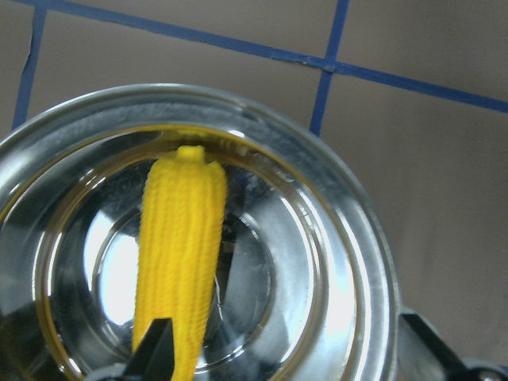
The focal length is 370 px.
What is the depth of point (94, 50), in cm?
30.6
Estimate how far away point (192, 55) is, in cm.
31.1
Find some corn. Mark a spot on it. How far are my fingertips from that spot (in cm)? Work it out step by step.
Where the fingertips would meet: at (283, 324), depth ~ 16.0 cm
Corn: at (184, 198), depth ~ 22.3 cm
Ahead = object depth - fingertip depth = 22.3 - 16.0 = 6.3 cm
Right of the fingertips ~ -5.5 cm
Down from the fingertips ~ -5.4 cm
Distance = sqrt(ahead**2 + right**2 + down**2) = sqrt(6.3**2 + (-5.5)**2 + (-5.4)**2) = 10.0 cm
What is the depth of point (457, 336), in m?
0.337
